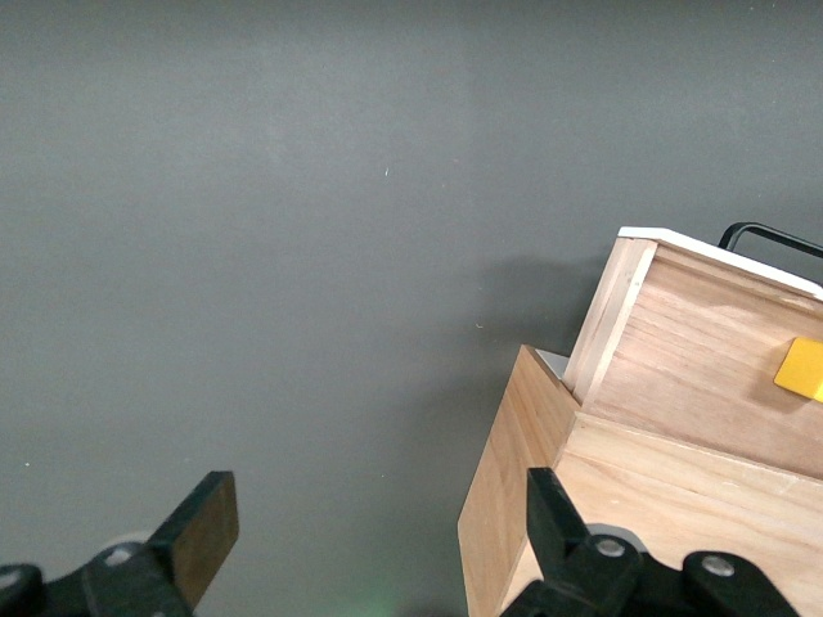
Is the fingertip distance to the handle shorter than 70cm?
Yes

